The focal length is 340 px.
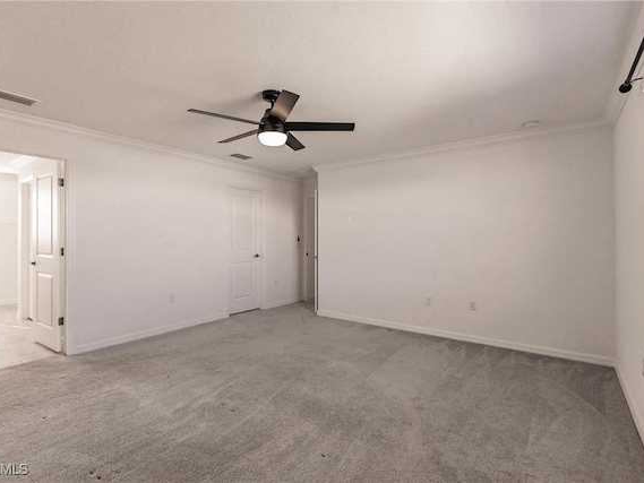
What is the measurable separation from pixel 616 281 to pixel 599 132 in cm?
151

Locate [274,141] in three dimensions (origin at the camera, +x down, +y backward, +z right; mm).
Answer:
(-818, -2747, -394)

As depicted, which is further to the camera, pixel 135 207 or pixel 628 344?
pixel 135 207

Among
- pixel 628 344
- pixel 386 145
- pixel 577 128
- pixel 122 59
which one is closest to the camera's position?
pixel 122 59

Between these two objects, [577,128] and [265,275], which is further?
[265,275]

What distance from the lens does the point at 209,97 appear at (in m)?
2.85

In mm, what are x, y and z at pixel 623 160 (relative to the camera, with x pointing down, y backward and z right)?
(-708, -2994, 2607)

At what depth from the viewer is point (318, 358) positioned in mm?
3571

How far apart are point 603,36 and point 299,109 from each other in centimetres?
216

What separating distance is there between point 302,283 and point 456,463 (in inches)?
199

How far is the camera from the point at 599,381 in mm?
3048

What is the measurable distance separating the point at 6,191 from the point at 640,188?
9045 mm

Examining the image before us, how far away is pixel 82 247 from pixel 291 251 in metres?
3.58

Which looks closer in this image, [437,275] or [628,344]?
[628,344]

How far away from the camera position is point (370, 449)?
2039 mm

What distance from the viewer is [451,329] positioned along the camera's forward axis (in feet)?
14.4

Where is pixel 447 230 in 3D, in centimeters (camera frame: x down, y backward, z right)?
(-15, -443, 163)

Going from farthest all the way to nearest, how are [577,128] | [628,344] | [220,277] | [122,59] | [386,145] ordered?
[220,277] > [386,145] > [577,128] > [628,344] > [122,59]

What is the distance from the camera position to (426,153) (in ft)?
14.9

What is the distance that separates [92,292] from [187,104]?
2433mm

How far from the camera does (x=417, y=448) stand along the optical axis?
206 centimetres

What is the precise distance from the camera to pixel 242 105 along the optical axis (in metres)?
3.02

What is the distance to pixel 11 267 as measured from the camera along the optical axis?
6.24 m
